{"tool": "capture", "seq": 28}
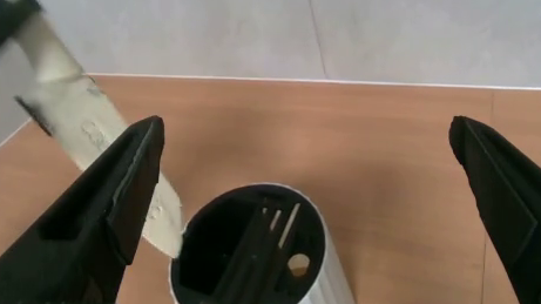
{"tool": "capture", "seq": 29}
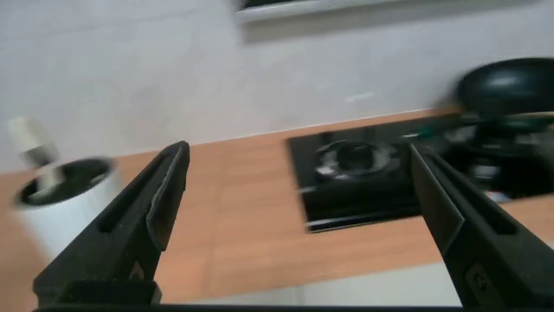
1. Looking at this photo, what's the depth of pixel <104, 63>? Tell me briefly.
Somewhere near 803mm.
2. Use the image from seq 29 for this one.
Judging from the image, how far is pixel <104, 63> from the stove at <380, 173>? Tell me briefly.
Estimated: 817mm.
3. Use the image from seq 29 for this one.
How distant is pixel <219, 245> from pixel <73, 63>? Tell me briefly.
It comes to 691mm.
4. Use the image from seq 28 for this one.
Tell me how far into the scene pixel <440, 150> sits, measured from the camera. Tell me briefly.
The depth is 609mm.
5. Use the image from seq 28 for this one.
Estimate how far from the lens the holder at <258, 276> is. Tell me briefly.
I'd say 330mm.
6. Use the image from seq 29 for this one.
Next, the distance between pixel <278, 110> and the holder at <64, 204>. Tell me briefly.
~661mm
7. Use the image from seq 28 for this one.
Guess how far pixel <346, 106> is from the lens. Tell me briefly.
The camera is 752mm from pixel <346, 106>.
